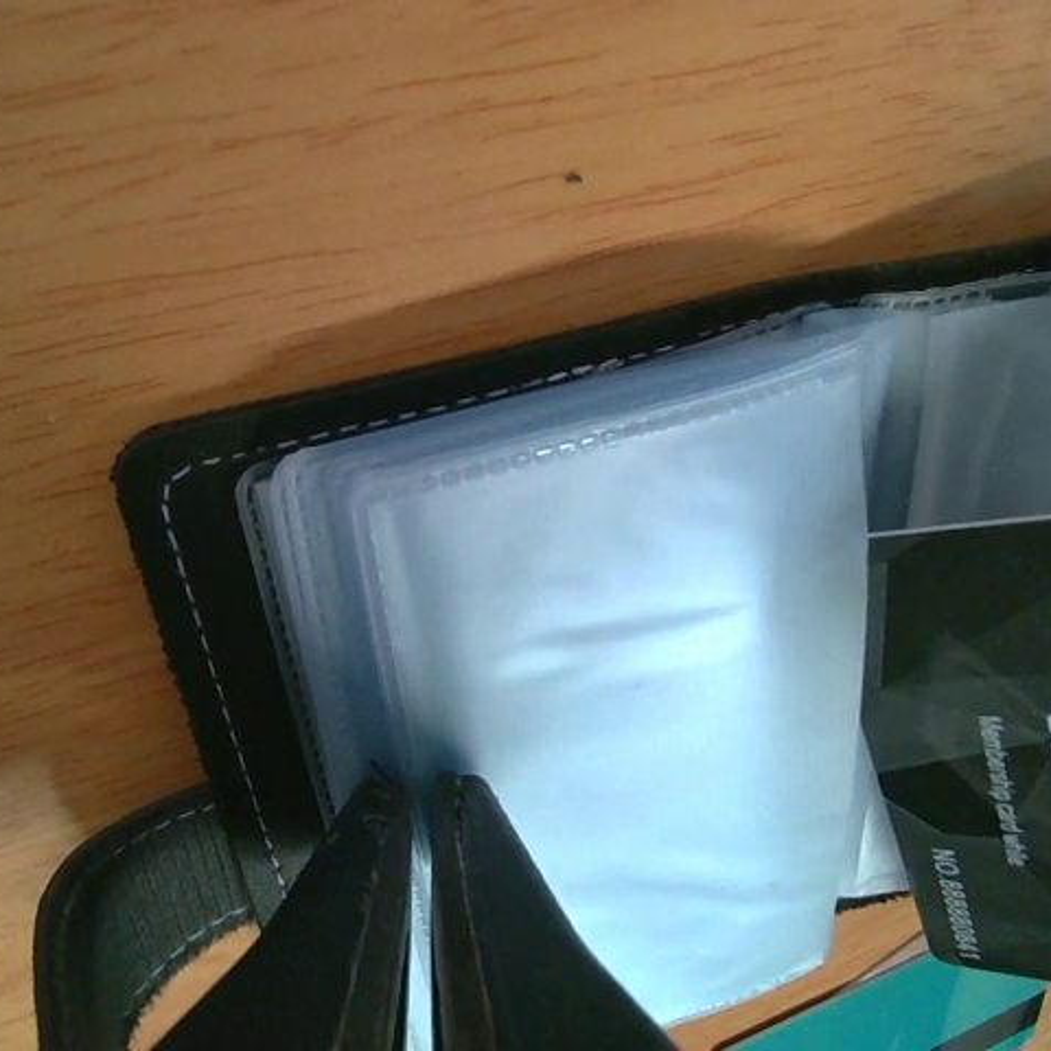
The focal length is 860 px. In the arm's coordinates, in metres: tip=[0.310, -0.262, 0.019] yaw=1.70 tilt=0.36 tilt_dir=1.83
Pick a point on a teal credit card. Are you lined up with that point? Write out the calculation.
Teal credit card: pixel (931, 1006)
Spot straight below the gripper: (421, 822)
Error right in the image ≈ 0.113 m
Error up in the image ≈ -0.090 m
Image right, in the arm's axes = (cos(yaw), sin(yaw)) = (cos(1.70), sin(1.70)) = (-0.129, 0.992)
Image up, in the arm's axes = (-sin(yaw), cos(yaw)) = (-0.992, -0.129)
Move = error right × image right + error up × image up = 0.113 × (-0.129, 0.992) + (-0.090) × (-0.992, -0.129) = (0.075, 0.124) m
Goal = tip + move = (0.310, -0.262) + (0.075, 0.124) = (0.385, -0.138) m
Length of the move = √(0.075² + 0.124²) = 0.145 m
Lined up (within 0.02 m)? 0.145 ≥ 0.02, so no
